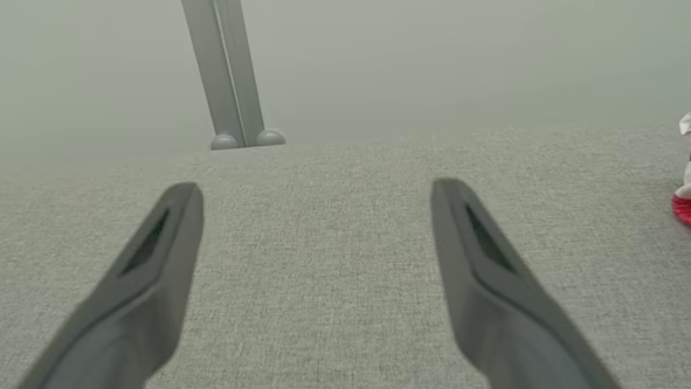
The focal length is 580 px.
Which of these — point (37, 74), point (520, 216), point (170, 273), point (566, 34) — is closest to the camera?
point (170, 273)

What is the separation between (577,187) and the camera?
0.360m

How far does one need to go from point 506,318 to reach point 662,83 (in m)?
0.739

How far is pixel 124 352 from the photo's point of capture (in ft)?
0.244

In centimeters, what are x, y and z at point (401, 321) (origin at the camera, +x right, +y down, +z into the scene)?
(2.5, 5.8, 27.4)

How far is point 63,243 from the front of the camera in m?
0.358

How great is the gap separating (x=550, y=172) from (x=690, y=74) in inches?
17.61

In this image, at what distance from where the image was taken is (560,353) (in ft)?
0.249

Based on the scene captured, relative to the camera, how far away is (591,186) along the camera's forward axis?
35.8 centimetres

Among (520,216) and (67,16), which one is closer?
(520,216)

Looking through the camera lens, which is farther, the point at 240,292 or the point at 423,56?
the point at 423,56

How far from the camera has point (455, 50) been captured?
70.7 centimetres

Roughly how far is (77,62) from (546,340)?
0.798m

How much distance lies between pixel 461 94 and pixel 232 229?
0.465 meters

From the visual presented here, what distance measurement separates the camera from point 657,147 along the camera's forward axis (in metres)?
0.396

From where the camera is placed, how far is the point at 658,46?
689 mm

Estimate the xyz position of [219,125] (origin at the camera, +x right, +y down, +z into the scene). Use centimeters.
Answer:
(-17.5, -9.6, 78.6)

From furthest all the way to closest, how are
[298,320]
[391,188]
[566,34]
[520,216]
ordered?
[566,34] > [391,188] > [520,216] > [298,320]

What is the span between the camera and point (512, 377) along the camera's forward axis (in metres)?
0.077

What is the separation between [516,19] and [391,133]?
20.8 cm

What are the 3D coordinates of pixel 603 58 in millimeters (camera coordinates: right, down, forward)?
(307, -162, 702)

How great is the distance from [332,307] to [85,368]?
0.722 ft

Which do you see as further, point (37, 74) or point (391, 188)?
point (37, 74)
